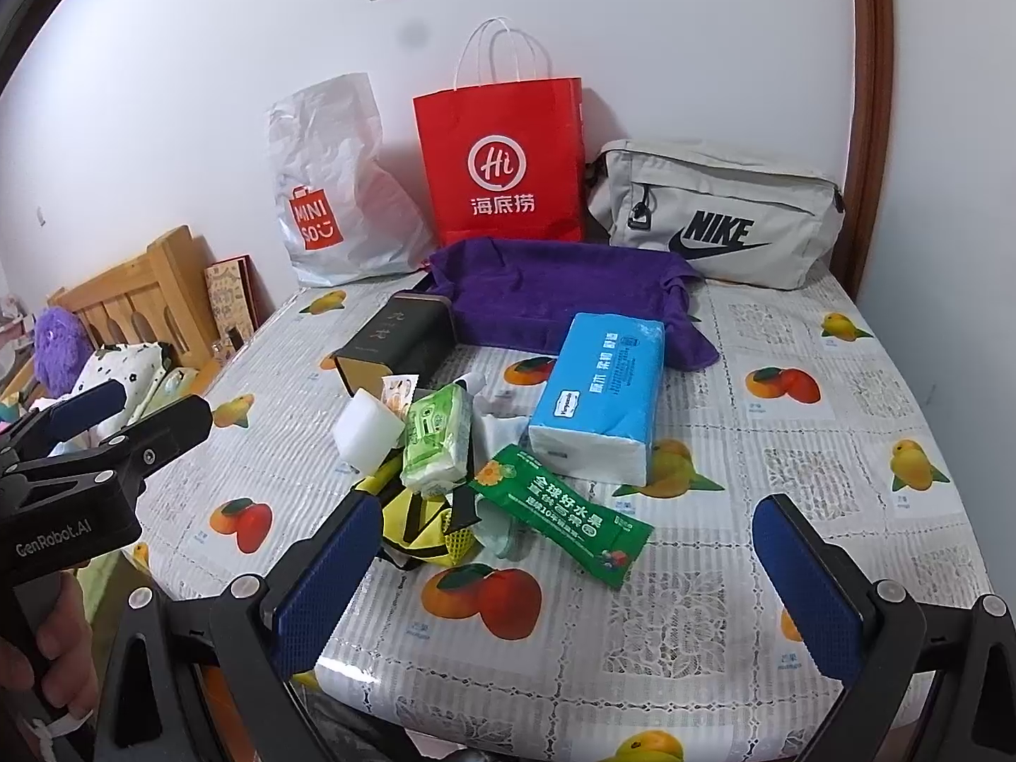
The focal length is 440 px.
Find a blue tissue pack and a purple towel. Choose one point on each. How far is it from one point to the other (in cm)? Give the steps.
Blue tissue pack: at (592, 420), depth ≈ 31.4 cm
Purple towel: at (514, 292), depth ≈ 56.9 cm
Gap in the image plane ≈ 16.5 cm
Depth gap = 56.9 - 31.4 = 25.5 cm
Distance = √(gap in the image plane² + depth gap²) = √(16.5² + 25.5²) = 30.4 cm
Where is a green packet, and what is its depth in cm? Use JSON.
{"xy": [604, 541], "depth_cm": 28.7}
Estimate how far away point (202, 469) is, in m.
0.343
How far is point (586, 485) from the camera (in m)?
0.336
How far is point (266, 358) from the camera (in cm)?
49.9
